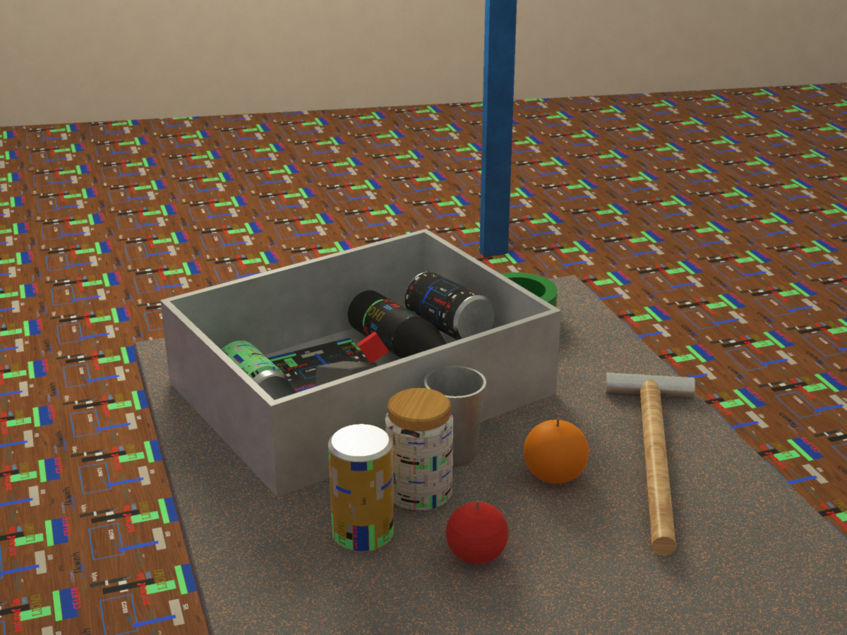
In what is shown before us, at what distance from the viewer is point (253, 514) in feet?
4.423

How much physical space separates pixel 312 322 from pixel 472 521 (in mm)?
518

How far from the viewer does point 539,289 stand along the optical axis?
1.754 metres

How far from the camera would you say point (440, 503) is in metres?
1.350

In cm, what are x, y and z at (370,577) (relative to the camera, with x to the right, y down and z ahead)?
(-5.4, 26.5, 125.5)

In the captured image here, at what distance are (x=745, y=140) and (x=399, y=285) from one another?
3022 mm

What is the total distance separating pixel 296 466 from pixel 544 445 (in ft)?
0.909

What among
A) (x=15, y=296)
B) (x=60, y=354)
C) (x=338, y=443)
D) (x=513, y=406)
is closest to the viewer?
(x=338, y=443)

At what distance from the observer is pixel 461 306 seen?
1.560m

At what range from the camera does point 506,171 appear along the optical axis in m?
3.459

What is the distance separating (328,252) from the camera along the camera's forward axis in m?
3.598

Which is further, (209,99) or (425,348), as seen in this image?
(209,99)

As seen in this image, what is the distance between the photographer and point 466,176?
413.0 cm

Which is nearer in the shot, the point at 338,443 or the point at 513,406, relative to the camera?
the point at 338,443

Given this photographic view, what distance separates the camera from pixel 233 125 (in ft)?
15.057

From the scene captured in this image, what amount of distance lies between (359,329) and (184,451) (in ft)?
1.065

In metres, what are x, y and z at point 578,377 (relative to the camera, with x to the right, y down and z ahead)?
(0.203, 0.078, 1.609)
